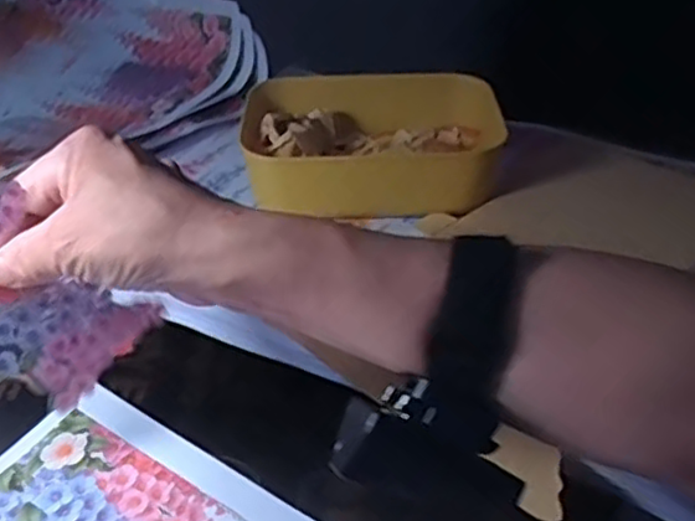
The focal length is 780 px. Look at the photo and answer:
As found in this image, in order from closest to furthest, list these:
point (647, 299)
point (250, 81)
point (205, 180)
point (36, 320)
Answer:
point (647, 299) < point (36, 320) < point (205, 180) < point (250, 81)

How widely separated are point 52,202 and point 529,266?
203mm

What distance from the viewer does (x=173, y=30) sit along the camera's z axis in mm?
730

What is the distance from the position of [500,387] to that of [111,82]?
53.3cm

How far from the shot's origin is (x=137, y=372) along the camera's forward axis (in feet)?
1.61

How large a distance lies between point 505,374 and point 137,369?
0.918 feet

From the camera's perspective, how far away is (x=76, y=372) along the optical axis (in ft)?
1.29

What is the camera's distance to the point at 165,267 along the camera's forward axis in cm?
30.5

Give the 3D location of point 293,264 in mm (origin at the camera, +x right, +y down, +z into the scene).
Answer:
(-21, 2, 298)

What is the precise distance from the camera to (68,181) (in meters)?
0.32

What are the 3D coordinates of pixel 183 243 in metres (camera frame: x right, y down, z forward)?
(-0.064, -0.006, 0.300)

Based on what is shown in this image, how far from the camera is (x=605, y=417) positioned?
29.1 centimetres

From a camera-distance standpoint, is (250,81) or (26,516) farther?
(250,81)

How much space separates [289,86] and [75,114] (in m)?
0.19

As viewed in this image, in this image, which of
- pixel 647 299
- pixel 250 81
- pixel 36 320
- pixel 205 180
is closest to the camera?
pixel 647 299

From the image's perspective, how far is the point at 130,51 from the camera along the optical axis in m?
0.74

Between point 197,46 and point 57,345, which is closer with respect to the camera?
point 57,345

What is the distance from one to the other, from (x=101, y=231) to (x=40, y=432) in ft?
0.66

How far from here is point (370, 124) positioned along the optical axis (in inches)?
25.90

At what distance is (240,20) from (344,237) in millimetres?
431

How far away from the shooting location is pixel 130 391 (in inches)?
18.70

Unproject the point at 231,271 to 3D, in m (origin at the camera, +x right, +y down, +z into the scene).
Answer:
(-0.045, 0.004, 0.300)
